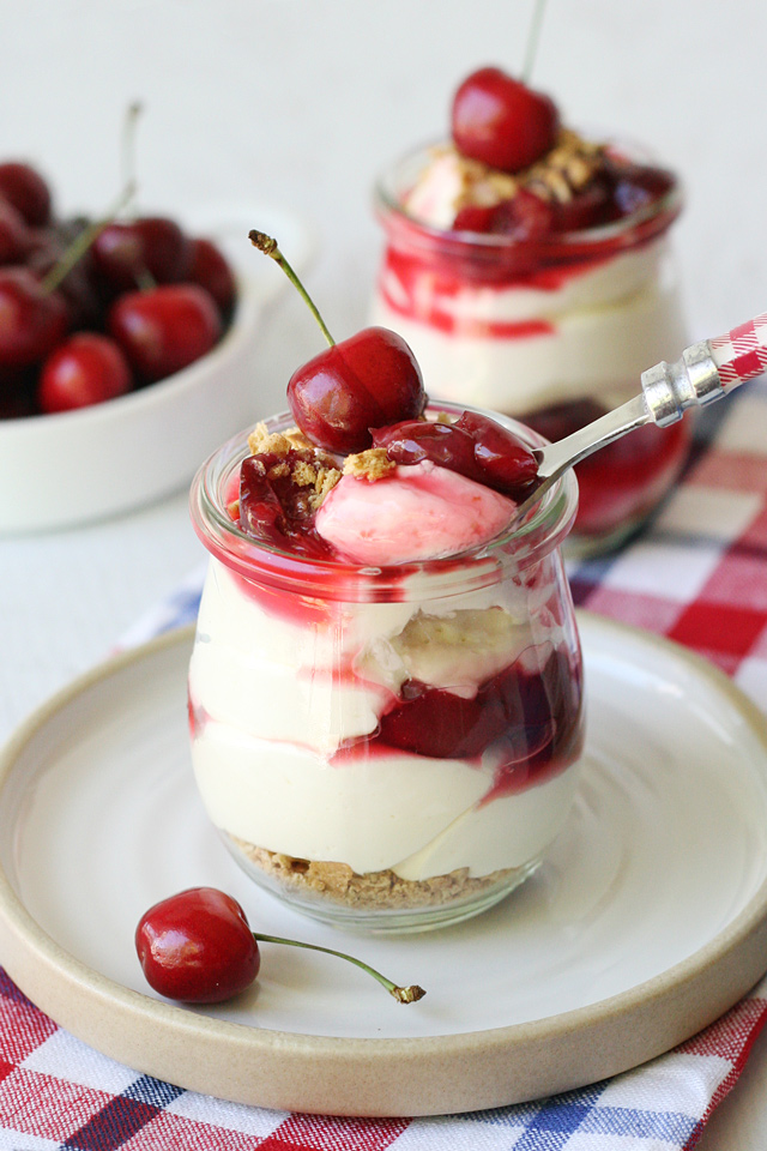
(1) What depth does the camera see the cherry with stem on plate near (217, 950) at?
Solution: 36.0cm
(2) Of the two, the glass jar rim near (366, 577) and the spot at (549, 247), which is closest to the camera?
Solution: the glass jar rim near (366, 577)
(3) Find the distance between the dessert in a jar near (381, 650) and the camera.
Solution: 35.0cm
(4) More than 34cm between the camera and the spot at (457, 273)?
Solution: yes
(5) From the viewpoint of this shot, is the spot at (690, 975) under 20cm away?
Solution: no
(6) Please tell me the depth of the spot at (382, 482) as seen from the camera.
Solution: 34.7cm
